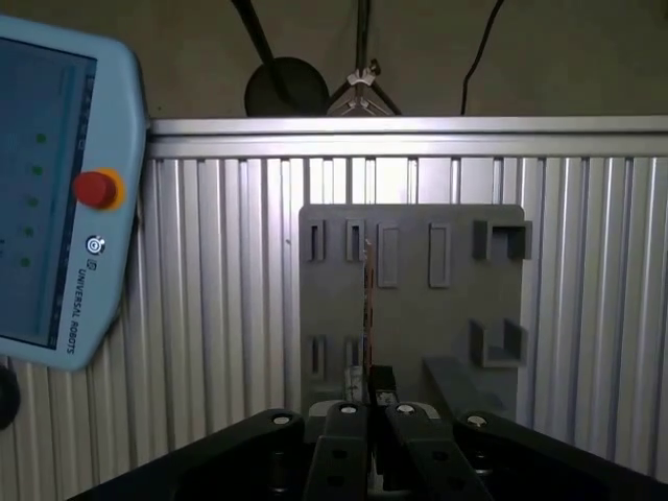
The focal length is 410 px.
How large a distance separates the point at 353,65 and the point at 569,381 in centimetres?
105.5

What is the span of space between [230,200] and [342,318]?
154mm

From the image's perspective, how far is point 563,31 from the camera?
45.79 inches

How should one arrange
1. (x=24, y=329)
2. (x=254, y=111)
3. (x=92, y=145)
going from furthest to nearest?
(x=254, y=111), (x=24, y=329), (x=92, y=145)

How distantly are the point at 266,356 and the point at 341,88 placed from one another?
0.659 metres

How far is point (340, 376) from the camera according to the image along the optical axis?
0.396 meters

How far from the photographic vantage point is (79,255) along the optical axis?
1.174 ft

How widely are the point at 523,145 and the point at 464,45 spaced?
3.101ft

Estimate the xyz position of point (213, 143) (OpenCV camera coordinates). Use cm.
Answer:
(-11.3, -10.4, 38.5)

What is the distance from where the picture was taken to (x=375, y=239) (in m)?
0.376

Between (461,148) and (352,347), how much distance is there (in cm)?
21.0

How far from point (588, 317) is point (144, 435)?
0.450m

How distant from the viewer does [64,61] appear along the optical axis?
1.119 feet

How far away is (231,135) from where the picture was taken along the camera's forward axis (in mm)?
387

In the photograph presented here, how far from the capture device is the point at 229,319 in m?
0.399

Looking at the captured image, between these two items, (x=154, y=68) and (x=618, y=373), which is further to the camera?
(x=154, y=68)

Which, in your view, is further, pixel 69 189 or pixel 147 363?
pixel 147 363

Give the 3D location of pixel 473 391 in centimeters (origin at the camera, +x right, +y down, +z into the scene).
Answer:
(10.5, 10.4, 31.2)

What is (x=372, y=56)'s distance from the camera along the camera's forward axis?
1166 mm

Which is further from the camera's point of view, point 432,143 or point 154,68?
point 154,68

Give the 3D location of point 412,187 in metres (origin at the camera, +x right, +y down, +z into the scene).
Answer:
(0.073, -0.063, 0.385)

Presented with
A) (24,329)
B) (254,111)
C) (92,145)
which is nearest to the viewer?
(92,145)

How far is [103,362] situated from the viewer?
0.407 metres
